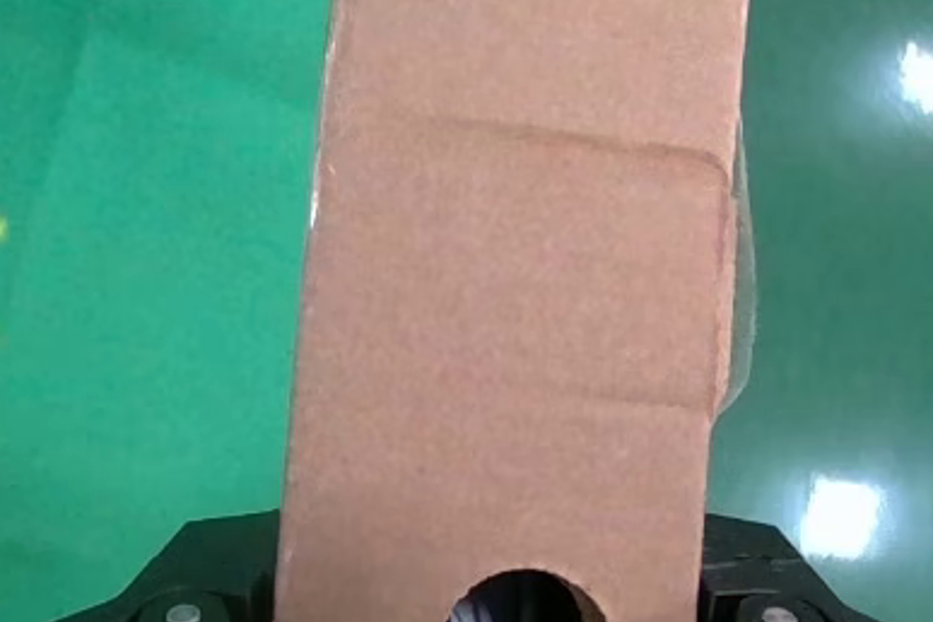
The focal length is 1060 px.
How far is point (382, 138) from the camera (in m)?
0.122
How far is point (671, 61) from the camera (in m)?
0.123
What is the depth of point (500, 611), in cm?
13.1
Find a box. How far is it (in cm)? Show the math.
Location: (517, 283)
Endpoints: (293, 413), (707, 447)
Size in pixels = sqrt((707 - 293)^2 + (447 - 413)^2) = 415 px
Real size ≈ 4.8 cm
Depth = focal length * real size / size in pixels = 1060 * 4.8 / 415 = 12.3 cm
